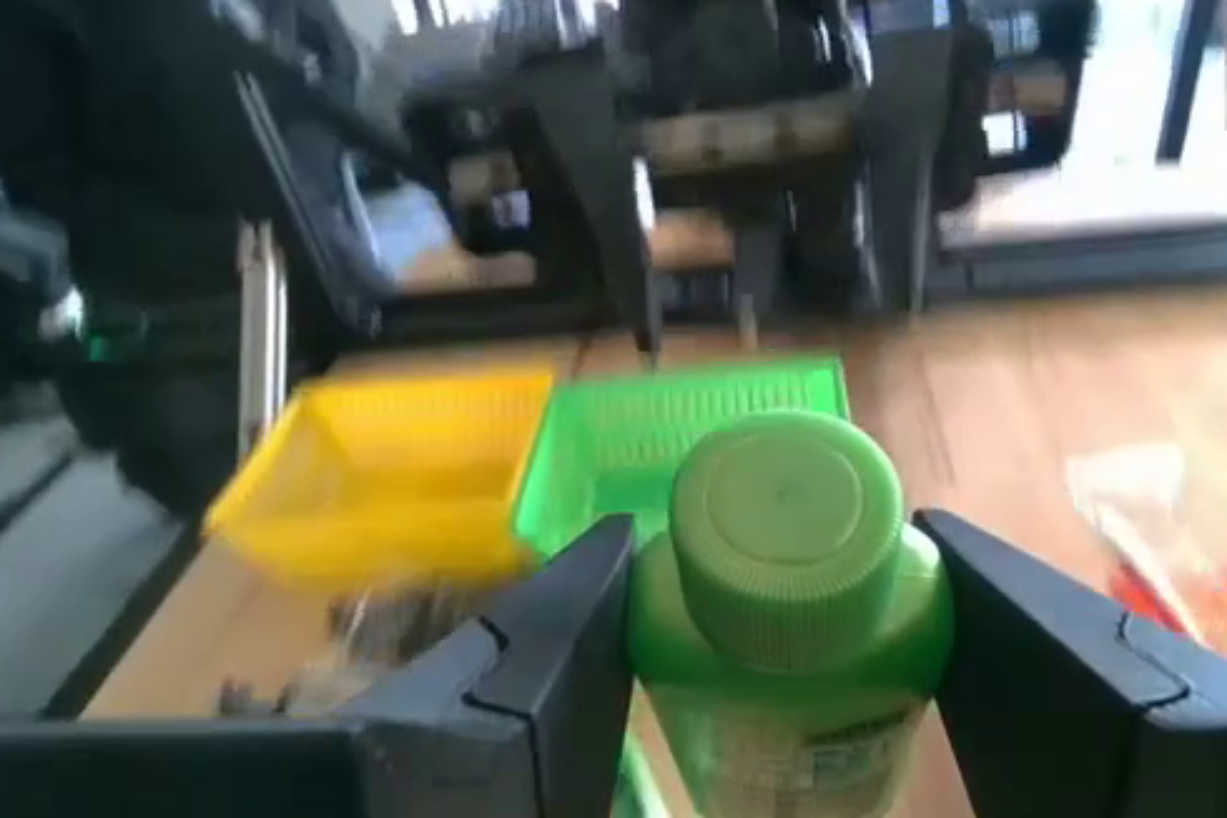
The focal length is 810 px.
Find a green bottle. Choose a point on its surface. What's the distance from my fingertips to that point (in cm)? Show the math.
Where the fingertips would meet: at (786, 537), depth ≈ 10.9 cm
Green bottle: at (789, 588), depth ≈ 6.6 cm
Ahead = object depth − fingertip depth = 6.6 − 10.9 = -4.3 cm
Right of the fingertips ≈ -0.4 cm
Down from the fingertips ≈ -0.3 cm
Straight-line distance = √(ahead² + right² + down²) = √((-4.3)² + (-0.4)² + (-0.3)²) = 4.3 cm
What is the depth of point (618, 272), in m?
0.18
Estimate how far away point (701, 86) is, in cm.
22.2
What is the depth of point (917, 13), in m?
0.20
